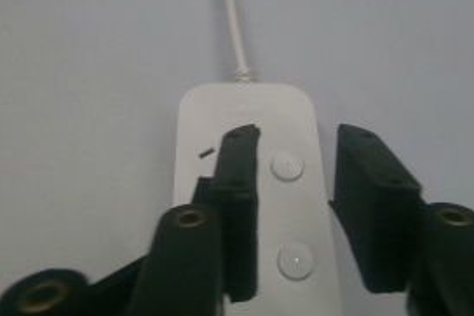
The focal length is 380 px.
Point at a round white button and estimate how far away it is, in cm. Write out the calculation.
Pixel: (295, 261)
Edges: (282, 274), (308, 248)
Span in the image = √((308 − 282)² + (274 − 248)²) = 37 px
Real span ≈ 1.5 cm
Distance = focal length × real span / span in the image = 380 × 1.5 / 37 = 15.4 cm
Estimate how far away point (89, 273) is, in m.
0.17
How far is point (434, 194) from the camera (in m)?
0.21
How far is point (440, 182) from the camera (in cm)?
21.2
